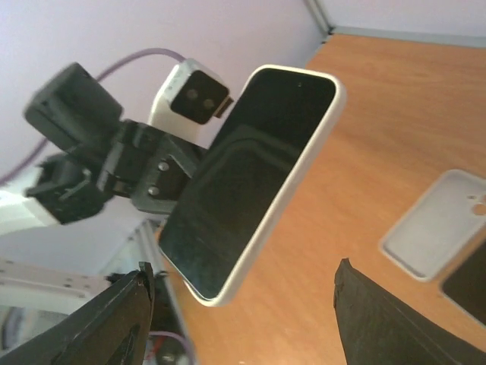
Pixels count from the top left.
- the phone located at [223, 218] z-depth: 0.18 m
